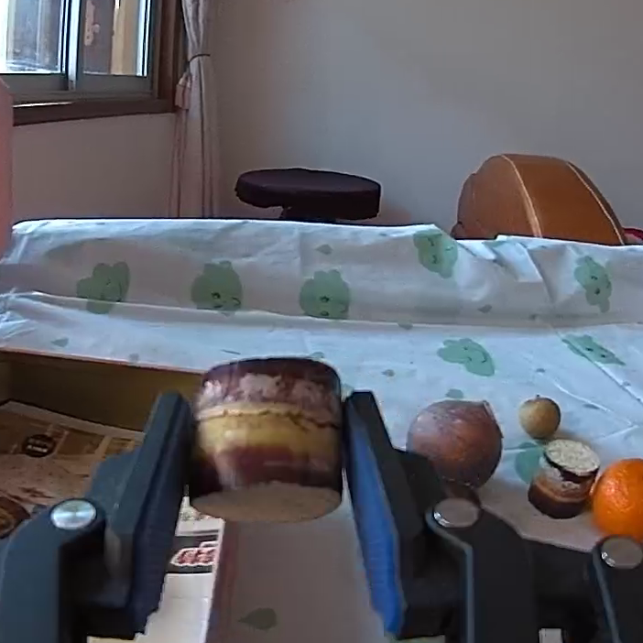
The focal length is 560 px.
1. What's the grasp width for the stubby purple-banded fruit chunk? Reply in plain English.
Roughly 1.1 in.
